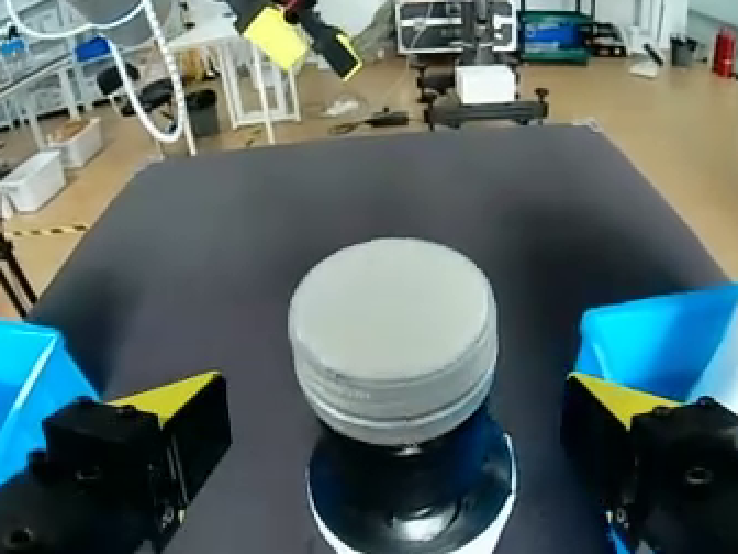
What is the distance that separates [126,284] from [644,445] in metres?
0.456

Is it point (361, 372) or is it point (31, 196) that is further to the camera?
point (31, 196)

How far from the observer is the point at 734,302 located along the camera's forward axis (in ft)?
0.757

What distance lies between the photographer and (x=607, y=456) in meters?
0.077

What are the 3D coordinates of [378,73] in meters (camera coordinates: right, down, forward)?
(0.056, -1.554, 3.332)

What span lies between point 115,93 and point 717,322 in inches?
107.70

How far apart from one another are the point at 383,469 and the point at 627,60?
4307 millimetres

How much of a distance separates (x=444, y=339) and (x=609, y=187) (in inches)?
18.58

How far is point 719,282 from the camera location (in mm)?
323

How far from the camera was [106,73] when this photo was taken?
2071 mm

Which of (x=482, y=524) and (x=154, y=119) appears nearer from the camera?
(x=482, y=524)

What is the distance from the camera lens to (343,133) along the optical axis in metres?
2.528

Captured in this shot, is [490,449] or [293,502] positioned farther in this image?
[293,502]

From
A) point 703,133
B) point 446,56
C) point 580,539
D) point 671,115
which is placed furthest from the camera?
point 446,56

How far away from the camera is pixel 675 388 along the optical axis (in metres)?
0.258

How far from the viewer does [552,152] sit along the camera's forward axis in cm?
53.8

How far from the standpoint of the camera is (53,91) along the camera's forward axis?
3.615 metres

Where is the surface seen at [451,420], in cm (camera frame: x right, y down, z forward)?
(1.5, 2.7, 8.3)

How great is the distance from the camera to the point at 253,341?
0.355 meters

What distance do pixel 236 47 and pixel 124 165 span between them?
3.463 feet

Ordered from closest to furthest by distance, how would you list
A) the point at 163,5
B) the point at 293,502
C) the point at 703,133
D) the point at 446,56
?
1. the point at 293,502
2. the point at 163,5
3. the point at 703,133
4. the point at 446,56

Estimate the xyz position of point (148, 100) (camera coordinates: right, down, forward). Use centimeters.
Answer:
(-124.3, -92.8, 222.7)

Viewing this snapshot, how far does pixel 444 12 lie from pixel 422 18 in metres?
0.175
